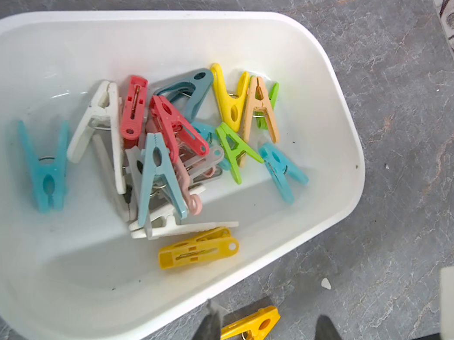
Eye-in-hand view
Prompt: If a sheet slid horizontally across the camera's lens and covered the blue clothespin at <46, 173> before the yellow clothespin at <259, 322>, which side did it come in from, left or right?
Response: Left

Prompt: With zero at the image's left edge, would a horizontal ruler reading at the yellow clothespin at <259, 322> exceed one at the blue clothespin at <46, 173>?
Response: Yes

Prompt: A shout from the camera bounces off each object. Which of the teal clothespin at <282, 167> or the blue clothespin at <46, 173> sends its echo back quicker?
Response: The blue clothespin

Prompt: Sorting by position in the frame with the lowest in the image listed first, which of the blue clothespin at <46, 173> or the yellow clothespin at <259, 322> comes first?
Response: The yellow clothespin

